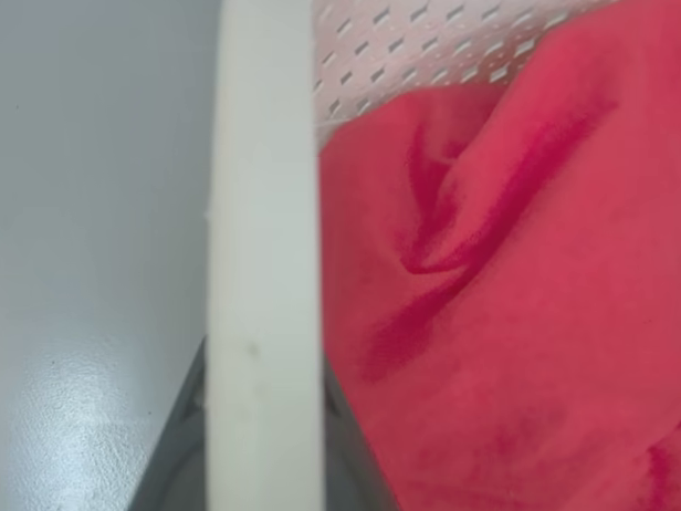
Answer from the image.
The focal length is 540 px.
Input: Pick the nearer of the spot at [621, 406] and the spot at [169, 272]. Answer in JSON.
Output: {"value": "spot at [621, 406]"}
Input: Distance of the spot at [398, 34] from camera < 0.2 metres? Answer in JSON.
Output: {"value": true}
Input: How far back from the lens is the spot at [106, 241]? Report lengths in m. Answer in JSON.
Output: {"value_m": 0.200}
